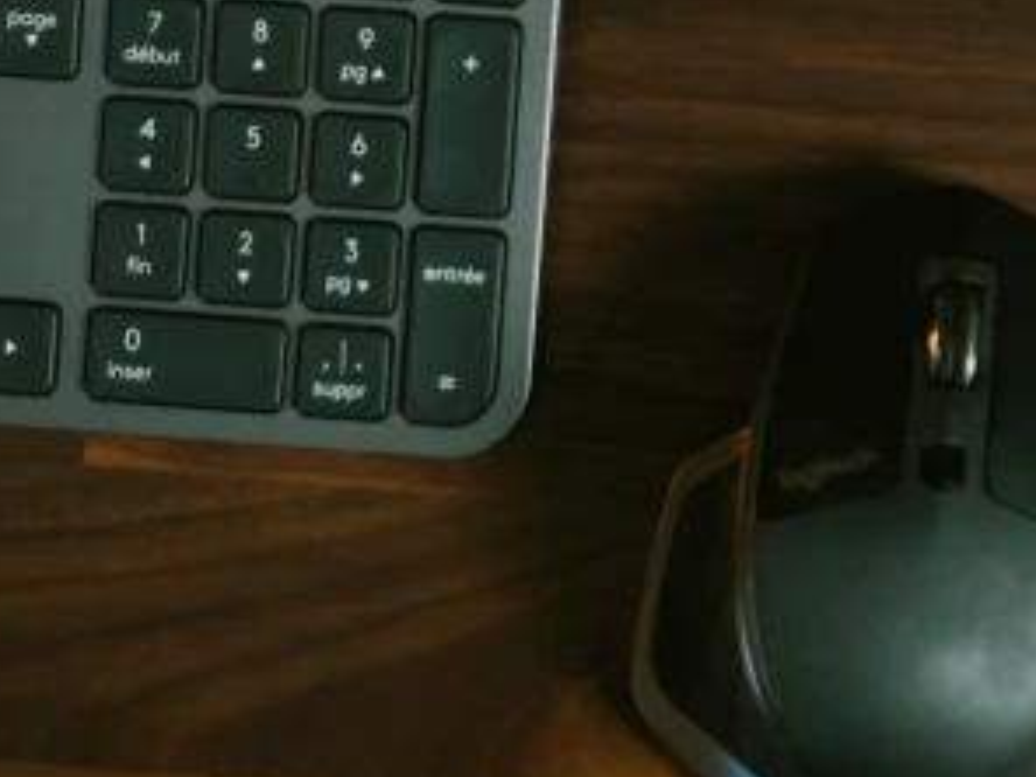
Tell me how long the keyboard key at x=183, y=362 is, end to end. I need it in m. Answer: ~0.035m
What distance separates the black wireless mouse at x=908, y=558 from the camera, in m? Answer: ~0.603m
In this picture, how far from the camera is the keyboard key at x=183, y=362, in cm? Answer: ~64.5cm
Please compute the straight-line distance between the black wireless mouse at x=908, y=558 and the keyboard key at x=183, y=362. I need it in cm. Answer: ~14.0cm
